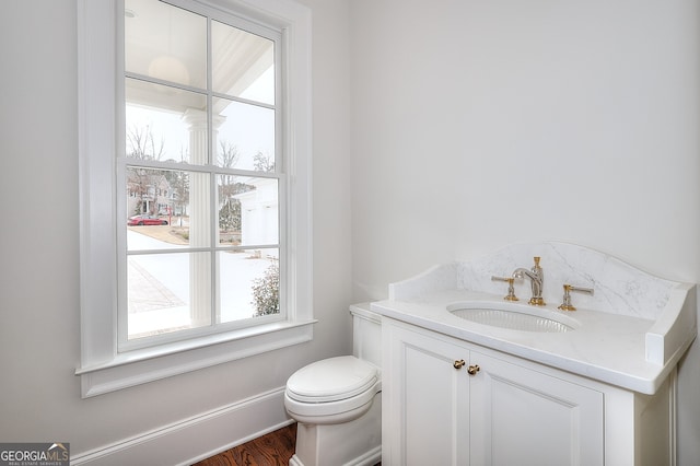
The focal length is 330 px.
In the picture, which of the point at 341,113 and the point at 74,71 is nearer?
the point at 74,71

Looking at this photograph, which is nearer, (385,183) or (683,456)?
(683,456)

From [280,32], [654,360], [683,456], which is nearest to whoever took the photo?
[654,360]

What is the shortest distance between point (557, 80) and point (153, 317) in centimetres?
207

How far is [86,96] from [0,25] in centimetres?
33

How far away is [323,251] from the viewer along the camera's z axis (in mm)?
2154

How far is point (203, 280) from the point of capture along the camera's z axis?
69.1 inches

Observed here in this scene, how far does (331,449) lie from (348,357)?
45 cm

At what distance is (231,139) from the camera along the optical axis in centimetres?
185

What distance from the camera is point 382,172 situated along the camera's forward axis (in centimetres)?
206

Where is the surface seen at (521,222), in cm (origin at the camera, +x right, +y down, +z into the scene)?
(74, -4, 142)

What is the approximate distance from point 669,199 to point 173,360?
6.82ft

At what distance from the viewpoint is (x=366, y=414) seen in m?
1.61

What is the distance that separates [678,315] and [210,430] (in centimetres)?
194

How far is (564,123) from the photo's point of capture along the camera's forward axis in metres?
1.28

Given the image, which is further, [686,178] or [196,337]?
[196,337]

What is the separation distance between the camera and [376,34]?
2068mm

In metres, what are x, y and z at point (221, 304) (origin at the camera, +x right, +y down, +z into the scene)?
(-0.70, 0.39, 1.81)

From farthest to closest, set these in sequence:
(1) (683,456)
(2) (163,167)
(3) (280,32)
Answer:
(3) (280,32) > (2) (163,167) > (1) (683,456)

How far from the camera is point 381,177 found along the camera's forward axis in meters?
2.07

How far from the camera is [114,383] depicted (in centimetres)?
144

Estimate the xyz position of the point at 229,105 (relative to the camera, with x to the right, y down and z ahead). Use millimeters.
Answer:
(-679, -716, 1852)

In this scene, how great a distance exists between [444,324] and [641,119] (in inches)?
37.5
